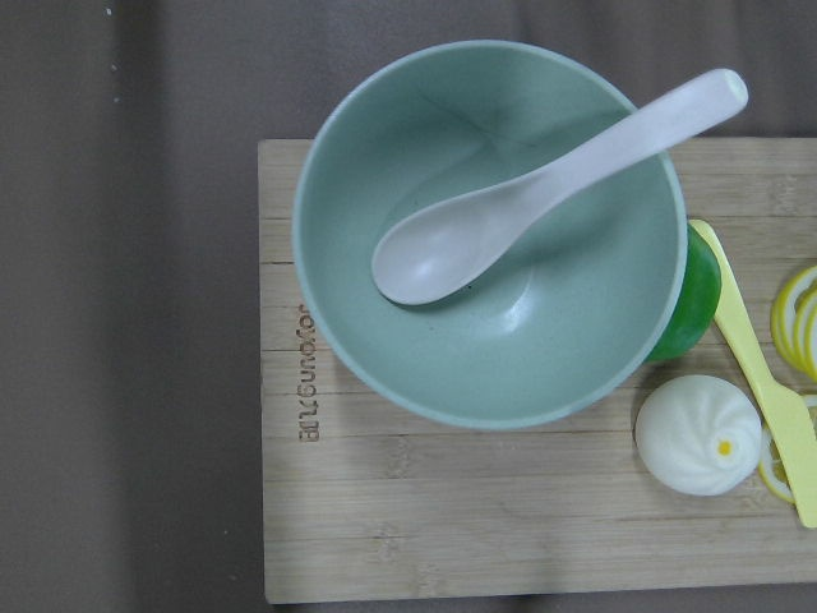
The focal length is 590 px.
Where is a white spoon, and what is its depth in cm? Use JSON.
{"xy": [549, 185], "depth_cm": 22.1}
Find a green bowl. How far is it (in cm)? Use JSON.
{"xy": [549, 300], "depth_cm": 25.0}
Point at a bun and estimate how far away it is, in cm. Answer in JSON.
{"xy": [700, 434], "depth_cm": 28.2}
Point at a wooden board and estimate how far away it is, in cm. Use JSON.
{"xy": [421, 512], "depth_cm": 31.0}
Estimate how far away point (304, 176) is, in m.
0.202
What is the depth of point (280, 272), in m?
0.305
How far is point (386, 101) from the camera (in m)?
0.217
